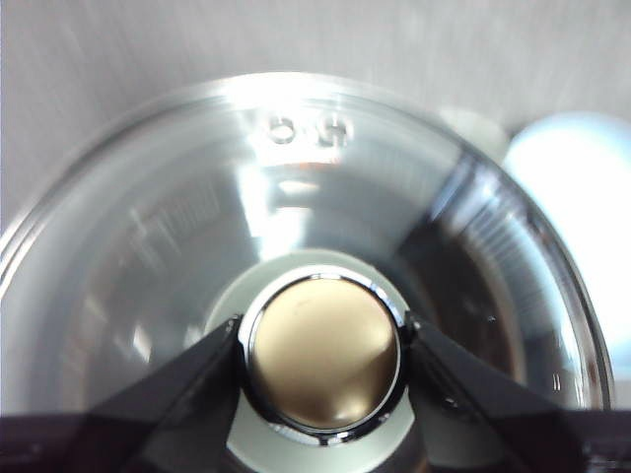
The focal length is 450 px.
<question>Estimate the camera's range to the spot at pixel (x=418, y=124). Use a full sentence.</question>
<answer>From where the picture was taken, the spot at pixel (x=418, y=124) is about 17.9 centimetres away.</answer>
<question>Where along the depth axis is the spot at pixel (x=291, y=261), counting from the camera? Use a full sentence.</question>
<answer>The z-distance from the camera to the spot at pixel (x=291, y=261) is 19.2 centimetres.</answer>
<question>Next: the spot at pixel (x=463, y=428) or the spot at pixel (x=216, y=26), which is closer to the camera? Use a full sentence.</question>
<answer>Depth-wise, of the spot at pixel (x=463, y=428) and the spot at pixel (x=216, y=26), the nearer is the spot at pixel (x=463, y=428).</answer>
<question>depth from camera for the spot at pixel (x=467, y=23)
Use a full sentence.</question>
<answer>The range from the camera to the spot at pixel (x=467, y=23) is 44.0 centimetres.</answer>
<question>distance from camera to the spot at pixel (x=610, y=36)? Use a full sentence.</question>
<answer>Seen from the camera, the spot at pixel (x=610, y=36) lies at a depth of 45.4 centimetres.</answer>
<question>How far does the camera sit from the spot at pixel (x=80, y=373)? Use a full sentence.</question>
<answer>The range from the camera to the spot at pixel (x=80, y=373) is 16.5 centimetres.</answer>
